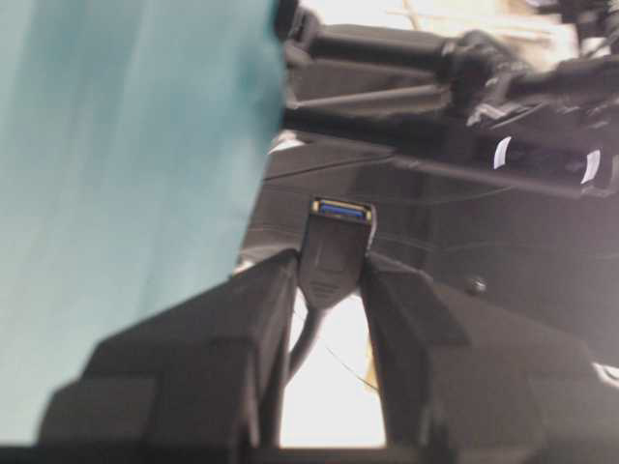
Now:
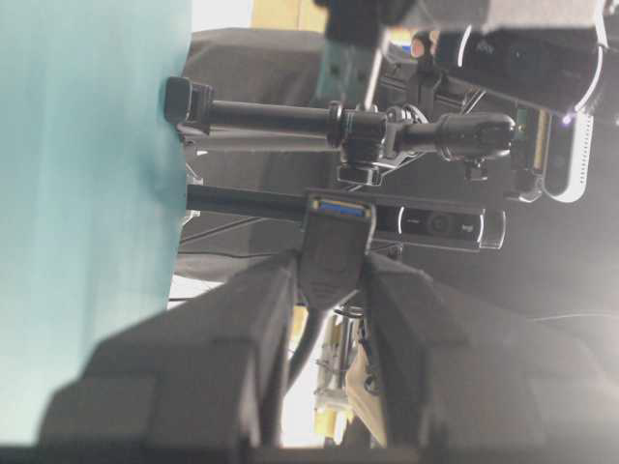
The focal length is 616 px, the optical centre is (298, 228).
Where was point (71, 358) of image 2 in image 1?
[143, 243]
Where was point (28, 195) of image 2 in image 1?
[126, 51]
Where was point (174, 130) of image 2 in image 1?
[279, 49]
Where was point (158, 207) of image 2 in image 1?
[252, 121]
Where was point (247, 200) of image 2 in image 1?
[343, 123]
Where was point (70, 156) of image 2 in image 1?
[172, 29]
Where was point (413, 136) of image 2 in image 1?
[525, 86]
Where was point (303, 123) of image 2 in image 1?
[411, 58]
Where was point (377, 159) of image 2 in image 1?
[487, 100]
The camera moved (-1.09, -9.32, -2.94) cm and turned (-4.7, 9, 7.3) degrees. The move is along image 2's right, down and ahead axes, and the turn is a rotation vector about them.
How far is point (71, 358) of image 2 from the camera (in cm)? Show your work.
Match in image 1: (143, 243)
Lens distortion: small
Without the rotation = (143, 243) rotated by (4.7, -9, -7.3) degrees = (35, 219)
Disparity in y = 219 - 358 = -139 px
Pixels from centre = 219 - 228 = -9 px
Depth = (focal length * move down - pixels from centre * move ahead) / disparity = (616 * (-9.32) - (-9) * (-2.94)) / (-139) = (-5741.12 - 26.46) / (-139) = -5767.58 / (-139) = 41.5 cm
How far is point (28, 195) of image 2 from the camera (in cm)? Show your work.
Match in image 1: (126, 51)
Lens distortion: small
Without the rotation = (126, 51) rotated by (4.7, -9, -7.3) degrees = (-17, 14)
Disparity in y = 14 - 195 = -181 px
Pixels from centre = 14 - 228 = -214 px
Depth = (focal length * move down - pixels from centre * move ahead) / disparity = (616 * (-9.32) - (-214) * (-2.94)) / (-181) = (-5741.12 - 629.16) / (-181) = -6370.28 / (-181) = 35.2 cm
